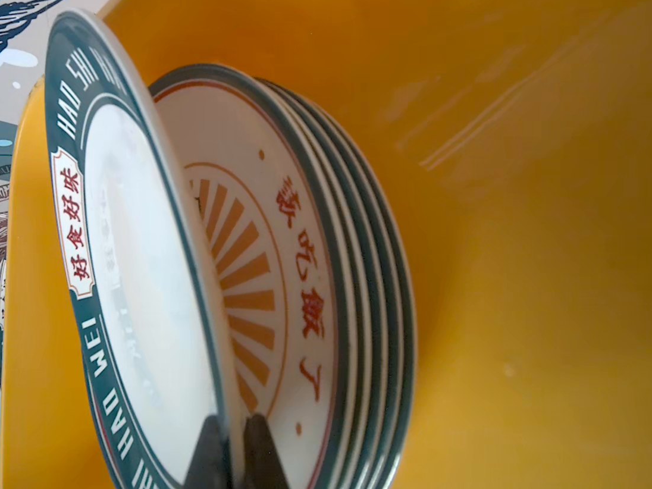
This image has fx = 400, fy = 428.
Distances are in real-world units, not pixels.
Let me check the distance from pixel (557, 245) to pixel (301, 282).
~68 millimeters.
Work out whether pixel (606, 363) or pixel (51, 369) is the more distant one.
Pixel (51, 369).
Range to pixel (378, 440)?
~117 millimeters.
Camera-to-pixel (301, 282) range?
~122 millimeters.
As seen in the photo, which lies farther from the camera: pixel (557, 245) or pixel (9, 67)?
Pixel (9, 67).
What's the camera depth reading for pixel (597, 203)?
~118 millimeters.
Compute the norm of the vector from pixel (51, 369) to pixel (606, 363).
~259 millimeters.
